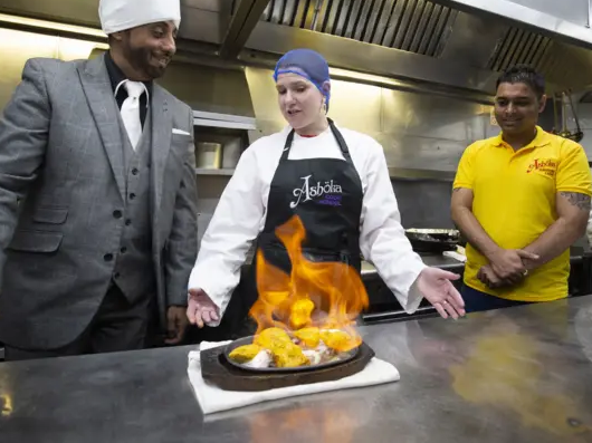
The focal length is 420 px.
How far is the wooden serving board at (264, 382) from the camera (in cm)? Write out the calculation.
Opposite edges: (199, 363), (371, 359)
True size: about 36.5 cm
Apparent size = sqrt((371 - 199)^2 + (363 - 359)^2) = 172 px
Depth = focal length * true size / apparent size = 420 * 36.5 / 172 = 89.1 cm
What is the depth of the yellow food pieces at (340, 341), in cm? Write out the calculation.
Opposite edges: (320, 338), (360, 338)
True size: about 10.0 cm
Apparent size = 360 - 320 = 40 px
Depth = focal length * true size / apparent size = 420 * 10.0 / 40 = 105.0 cm
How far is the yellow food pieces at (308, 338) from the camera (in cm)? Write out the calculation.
Opposite edges: (293, 334), (320, 334)
True size: about 6.7 cm
Apparent size = 320 - 293 = 27 px
Depth = focal length * true size / apparent size = 420 * 6.7 / 27 = 104.2 cm
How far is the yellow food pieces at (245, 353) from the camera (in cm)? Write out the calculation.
Opposite edges: (229, 356), (261, 349)
True size: about 7.6 cm
Apparent size = sqrt((261 - 229)^2 + (356 - 349)^2) = 33 px
Depth = focal length * true size / apparent size = 420 * 7.6 / 33 = 96.7 cm
